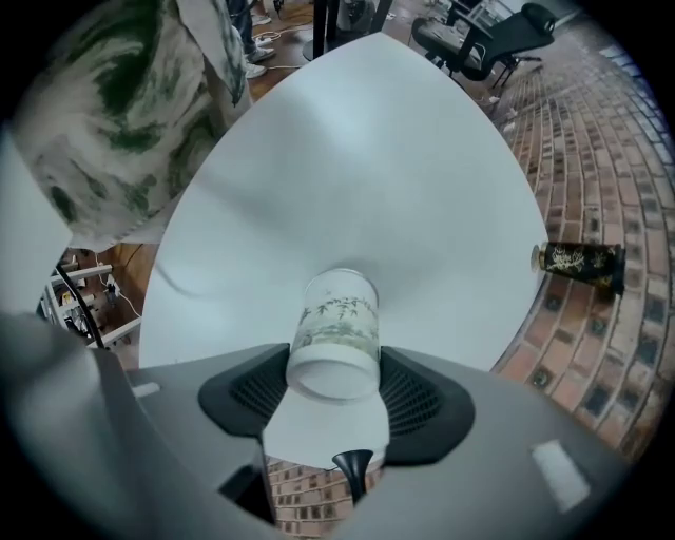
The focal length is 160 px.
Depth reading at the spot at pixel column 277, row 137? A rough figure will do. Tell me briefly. It's about 13 cm away.
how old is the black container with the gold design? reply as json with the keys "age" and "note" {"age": null, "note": "can't tell its age from a photo"}
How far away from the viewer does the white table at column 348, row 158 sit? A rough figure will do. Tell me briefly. Estimated at 14 cm.
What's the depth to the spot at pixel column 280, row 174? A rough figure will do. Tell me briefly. It's 14 cm away.
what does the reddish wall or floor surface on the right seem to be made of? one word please brick
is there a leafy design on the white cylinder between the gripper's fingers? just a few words yes, green leaves on it
